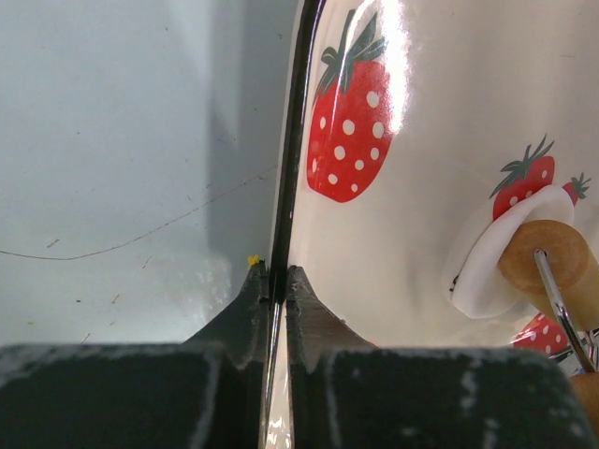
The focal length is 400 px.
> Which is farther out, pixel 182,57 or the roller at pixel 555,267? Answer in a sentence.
Between pixel 182,57 and the roller at pixel 555,267, the object deeper in the scene is the roller at pixel 555,267.
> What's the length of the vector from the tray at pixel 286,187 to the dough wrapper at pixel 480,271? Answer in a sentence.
Going straight from the tray at pixel 286,187 to the dough wrapper at pixel 480,271 covers 13.5 cm.
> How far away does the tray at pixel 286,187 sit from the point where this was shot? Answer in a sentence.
The range from the camera to the tray at pixel 286,187 is 14.1 cm.
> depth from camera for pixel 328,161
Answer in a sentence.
Pixel 328,161 lies at roughly 14.3 cm from the camera.
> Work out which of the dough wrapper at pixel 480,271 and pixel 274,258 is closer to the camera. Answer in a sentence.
Of the dough wrapper at pixel 480,271 and pixel 274,258, the camera is closer to pixel 274,258.
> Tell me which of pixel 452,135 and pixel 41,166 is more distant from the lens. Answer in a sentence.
Comparing how far pixel 452,135 and pixel 41,166 are from the camera, the farther is pixel 452,135.
